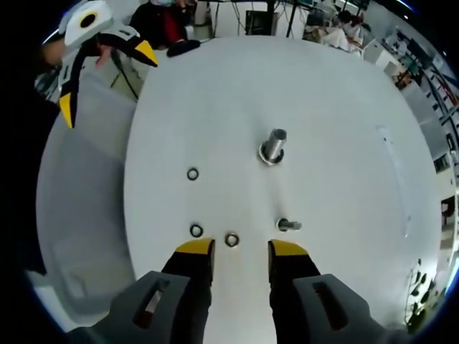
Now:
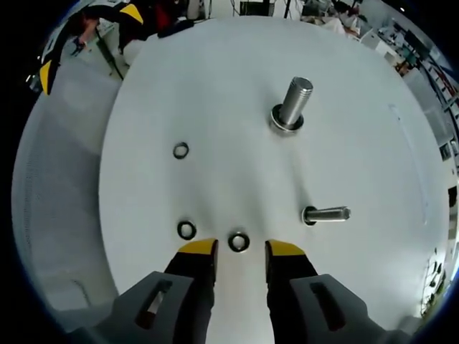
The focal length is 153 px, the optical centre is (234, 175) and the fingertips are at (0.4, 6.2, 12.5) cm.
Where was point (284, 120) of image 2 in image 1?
[268, 155]
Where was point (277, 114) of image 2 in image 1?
[263, 150]
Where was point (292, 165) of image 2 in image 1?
[273, 189]
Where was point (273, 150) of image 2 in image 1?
[260, 177]
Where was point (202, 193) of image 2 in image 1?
[208, 206]
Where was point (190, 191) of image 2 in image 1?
[199, 204]
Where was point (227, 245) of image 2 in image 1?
[224, 241]
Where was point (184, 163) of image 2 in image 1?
[195, 183]
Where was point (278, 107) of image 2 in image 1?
[264, 147]
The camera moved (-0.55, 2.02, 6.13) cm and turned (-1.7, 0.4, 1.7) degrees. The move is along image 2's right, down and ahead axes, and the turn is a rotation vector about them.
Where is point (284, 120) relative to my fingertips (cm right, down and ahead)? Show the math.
Match in image 1: (268, 155)
Lens distortion: too large to triangulate
Depth by eye ≈ 13.4 cm
Right of the camera ≈ 4.7 cm
Down from the camera ≈ -5.3 cm
Offset = (right, down, depth) - fingertips = (4.7, -5.3, 13.4) - (0.4, 6.2, 12.5) = (4.3, -11.5, 0.9) cm
Is that point where the fingertips would close? no
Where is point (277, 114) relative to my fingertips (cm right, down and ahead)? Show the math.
Match in image 1: (263, 150)
Lens distortion: too large to triangulate
Depth by eye ≈ 14.1 cm
Right of the camera ≈ 4.3 cm
Down from the camera ≈ -6.1 cm
Offset = (right, down, depth) - fingertips = (4.3, -6.1, 14.1) - (0.4, 6.2, 12.5) = (3.9, -12.3, 1.6) cm
Is that point where the fingertips would close? no
